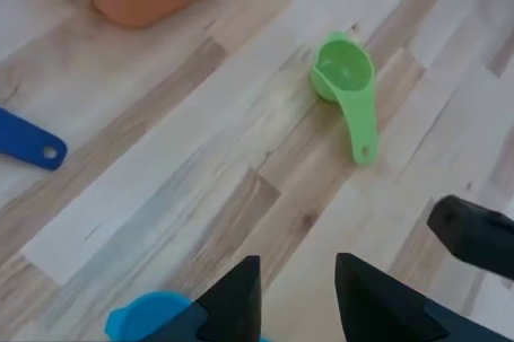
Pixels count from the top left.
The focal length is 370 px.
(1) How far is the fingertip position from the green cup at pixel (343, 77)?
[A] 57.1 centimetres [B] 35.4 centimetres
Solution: B
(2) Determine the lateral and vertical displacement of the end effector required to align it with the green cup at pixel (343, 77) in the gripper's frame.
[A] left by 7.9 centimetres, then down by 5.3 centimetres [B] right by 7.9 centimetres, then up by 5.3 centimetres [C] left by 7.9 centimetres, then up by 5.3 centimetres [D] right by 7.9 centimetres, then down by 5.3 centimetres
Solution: B
